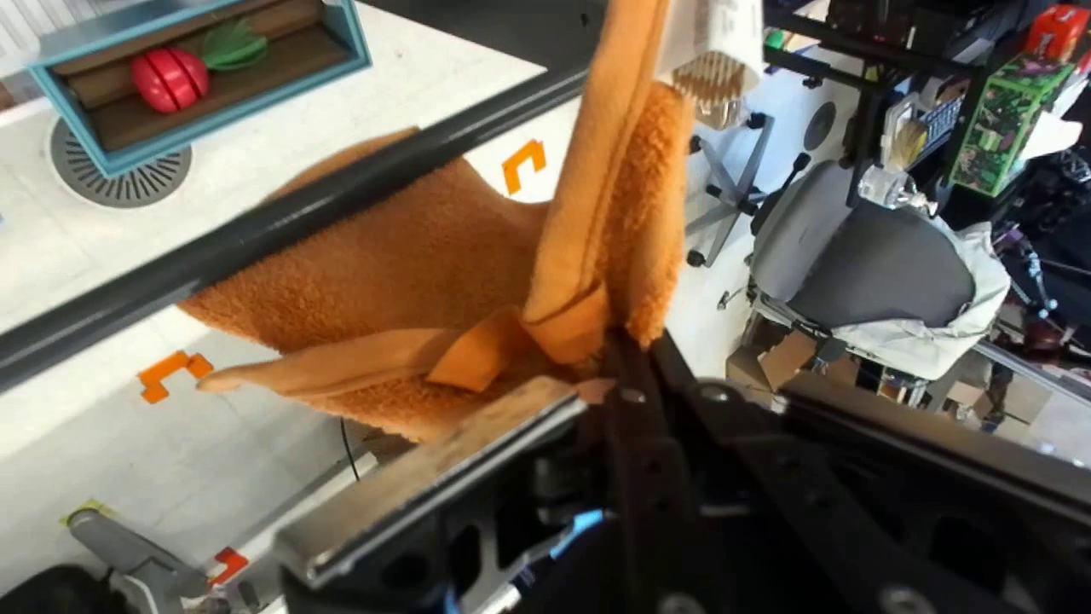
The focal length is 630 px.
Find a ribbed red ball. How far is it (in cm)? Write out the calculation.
Location: (168, 69)
Edges: (139, 93), (202, 62)
Apparent size = √((202 − 139)² + (93 − 62)²) = 70 px
Actual size ≈ 5.6 cm
Distance = focal length × actual size / apparent size = 630 × 5.6 / 70 = 50.4 cm
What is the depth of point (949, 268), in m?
2.107
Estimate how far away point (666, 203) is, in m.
0.158
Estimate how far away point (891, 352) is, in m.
2.185
